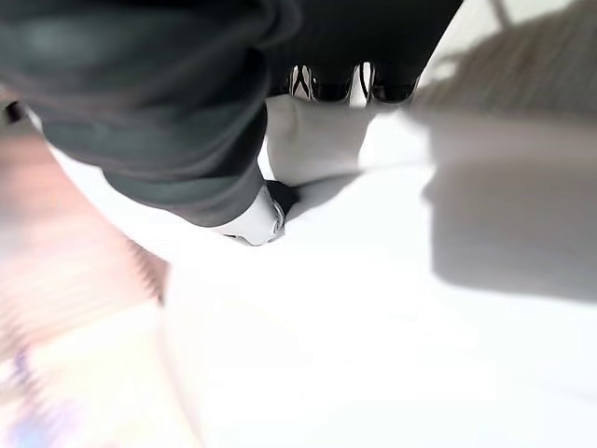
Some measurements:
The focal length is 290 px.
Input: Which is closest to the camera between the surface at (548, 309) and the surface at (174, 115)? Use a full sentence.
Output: Comparing the surface at (548, 309) and the surface at (174, 115), the smaller distance from the camera belongs to the surface at (174, 115).
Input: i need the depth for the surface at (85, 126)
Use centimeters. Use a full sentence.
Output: The camera sees the surface at (85, 126) at a depth of 6.6 cm.
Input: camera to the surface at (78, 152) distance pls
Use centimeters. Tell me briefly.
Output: The camera depth at the surface at (78, 152) is 7.1 cm.
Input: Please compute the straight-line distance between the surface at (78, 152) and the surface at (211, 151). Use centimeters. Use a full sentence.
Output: The straight-line distance between the surface at (78, 152) and the surface at (211, 151) is 3.1 cm.
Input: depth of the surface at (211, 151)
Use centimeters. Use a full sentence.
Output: The surface at (211, 151) has a depth from the camera of 7.6 cm.
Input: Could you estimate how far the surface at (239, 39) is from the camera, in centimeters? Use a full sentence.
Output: From the lens, the surface at (239, 39) is about 6.0 cm away.
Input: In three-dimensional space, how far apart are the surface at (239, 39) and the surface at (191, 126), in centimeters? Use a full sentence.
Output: The estimated distance from the surface at (191, 126) to the surface at (239, 39) is 2.0 cm.
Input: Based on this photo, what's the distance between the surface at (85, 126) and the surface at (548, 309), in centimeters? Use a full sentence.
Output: Measured in 3D, the distance from the surface at (85, 126) to the surface at (548, 309) is 17.4 cm.
